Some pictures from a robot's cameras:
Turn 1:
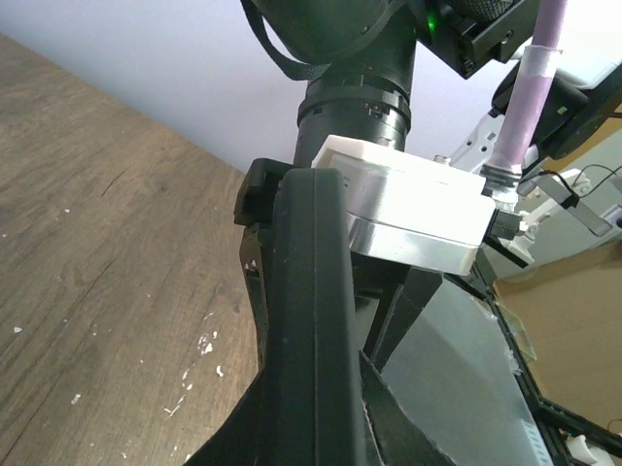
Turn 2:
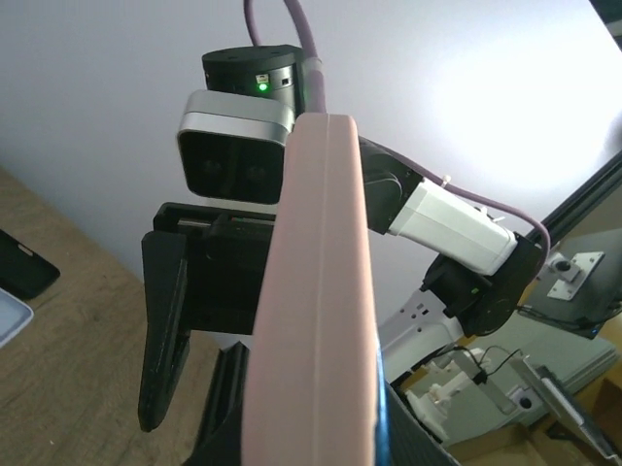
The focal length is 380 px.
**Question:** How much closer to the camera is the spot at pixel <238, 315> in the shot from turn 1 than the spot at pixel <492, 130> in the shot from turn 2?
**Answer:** 0.260 m.

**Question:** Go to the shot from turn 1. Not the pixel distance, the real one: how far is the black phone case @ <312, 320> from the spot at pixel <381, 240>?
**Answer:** 0.046 m.

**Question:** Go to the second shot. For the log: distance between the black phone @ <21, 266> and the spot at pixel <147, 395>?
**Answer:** 0.451 m.

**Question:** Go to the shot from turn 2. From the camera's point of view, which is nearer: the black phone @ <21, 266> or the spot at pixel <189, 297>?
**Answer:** The spot at pixel <189, 297>.

